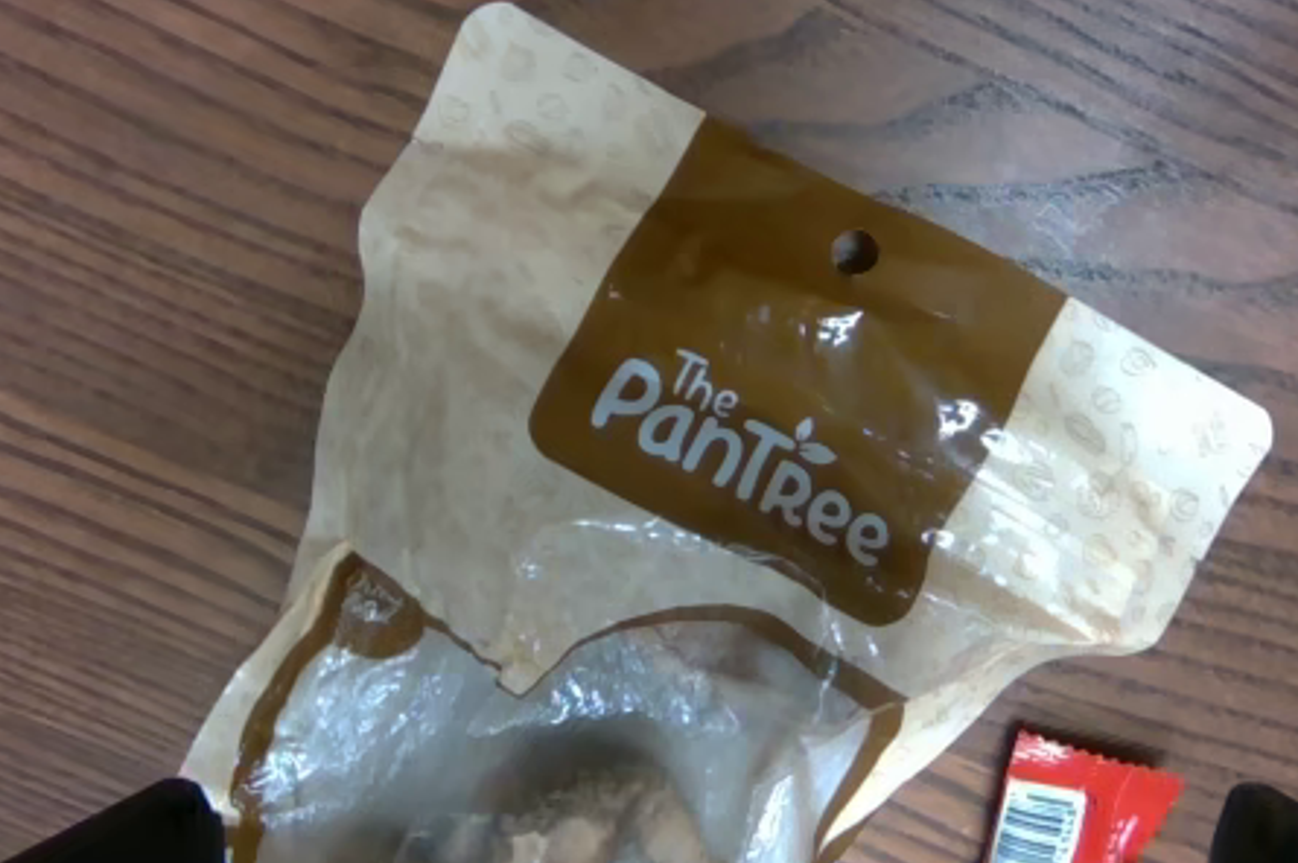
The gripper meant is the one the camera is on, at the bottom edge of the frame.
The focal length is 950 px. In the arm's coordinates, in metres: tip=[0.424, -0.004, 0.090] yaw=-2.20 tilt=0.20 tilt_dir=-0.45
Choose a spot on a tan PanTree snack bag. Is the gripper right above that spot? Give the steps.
Tan PanTree snack bag: at (762, 473)
Going straight down, the gripper lands at: (711, 600)
Gap right in the image ≈ 0.008 m
Gap up in the image ≈ 0.022 m
Image right, in the arm's axes = (cos(yaw), sin(yaw)) = (cos(-2.20), sin(-2.20)) = (-0.589, -0.808)
Image up, in the arm's axes = (-sin(yaw), cos(yaw)) = (0.808, -0.589)
Move = gap right × image right + gap up × image up = 0.008 × (-0.589, -0.808) + 0.022 × (0.808, -0.589) = (0.013, -0.019) m
New position = tip + move = (0.424, -0.004) + (0.013, -0.019) = (0.437, -0.023) m
Distance to move = √(0.013² + (-0.019)²) = 0.023 m
Lined up (within 0.02 m)? 0.023 ≥ 0.02, so no
